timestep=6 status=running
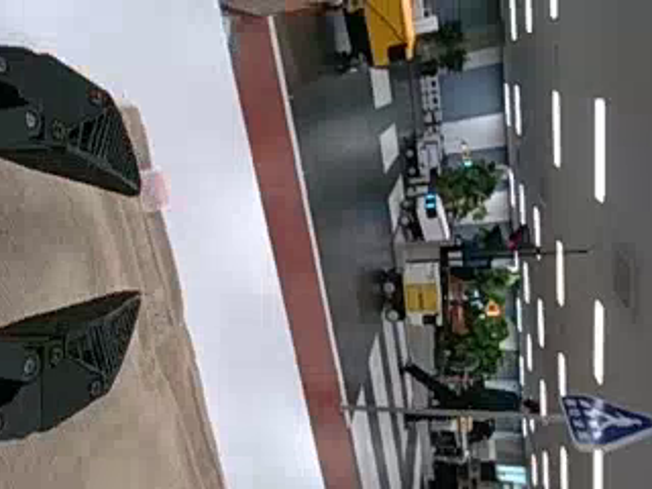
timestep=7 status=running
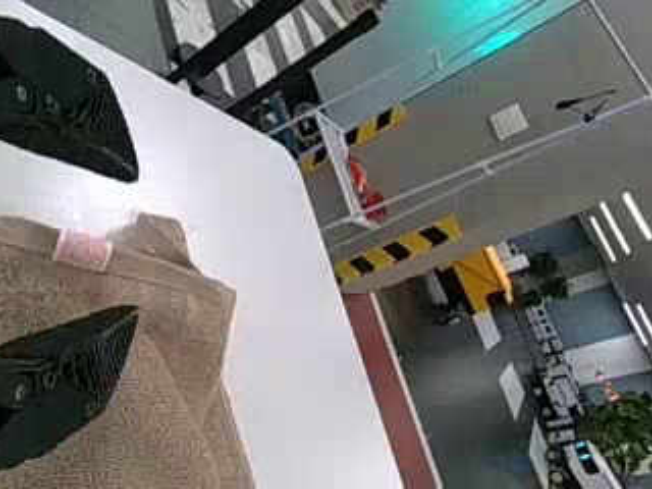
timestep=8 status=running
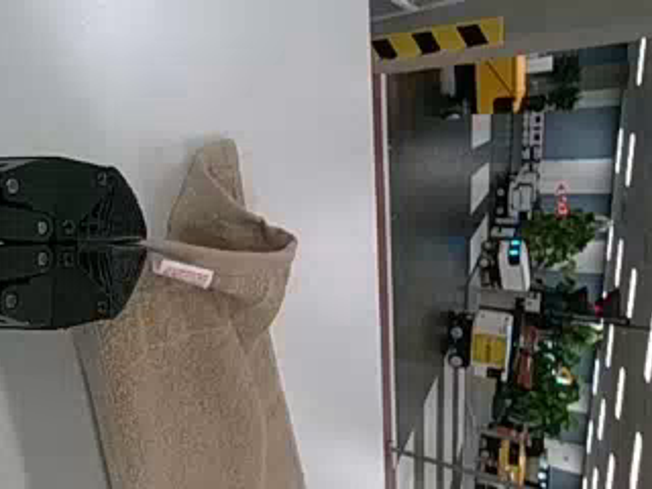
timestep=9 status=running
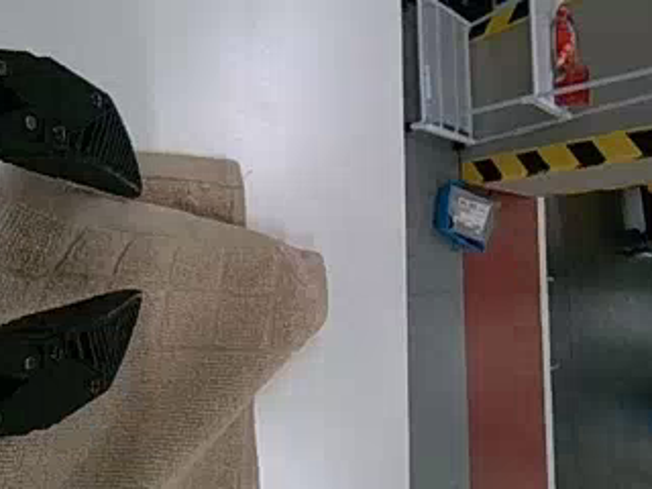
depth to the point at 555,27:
5 feet
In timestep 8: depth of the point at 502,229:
29 feet
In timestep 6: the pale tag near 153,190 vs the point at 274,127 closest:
the pale tag near 153,190
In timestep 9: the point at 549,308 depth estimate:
9 feet
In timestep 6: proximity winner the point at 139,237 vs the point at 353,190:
the point at 139,237
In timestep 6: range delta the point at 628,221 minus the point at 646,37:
3 feet
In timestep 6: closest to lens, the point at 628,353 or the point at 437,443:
the point at 628,353
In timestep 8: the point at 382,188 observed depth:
10 feet
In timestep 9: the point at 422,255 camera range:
6 feet
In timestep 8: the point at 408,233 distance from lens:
12 feet
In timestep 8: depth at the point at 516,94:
14 feet
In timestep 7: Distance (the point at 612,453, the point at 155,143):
30 feet
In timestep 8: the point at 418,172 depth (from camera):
13 feet
